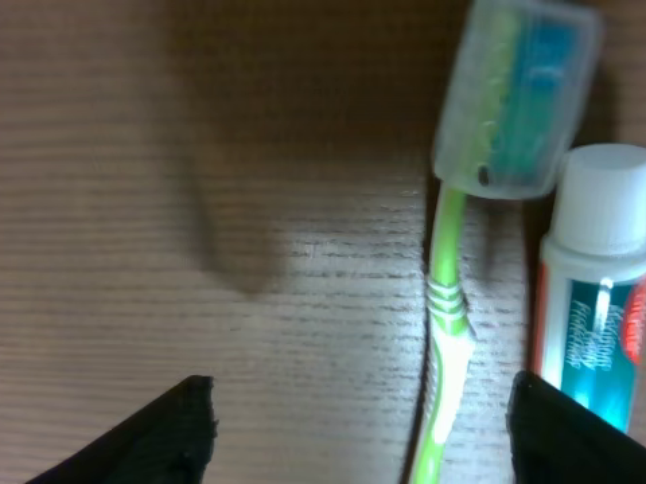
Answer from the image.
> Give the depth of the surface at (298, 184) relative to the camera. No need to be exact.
4 inches
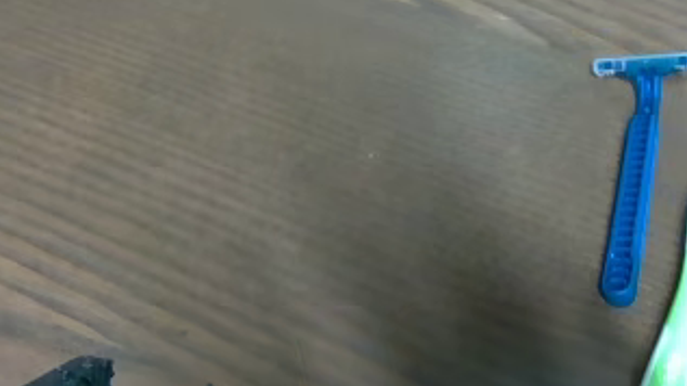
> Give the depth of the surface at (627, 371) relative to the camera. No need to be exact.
8 inches
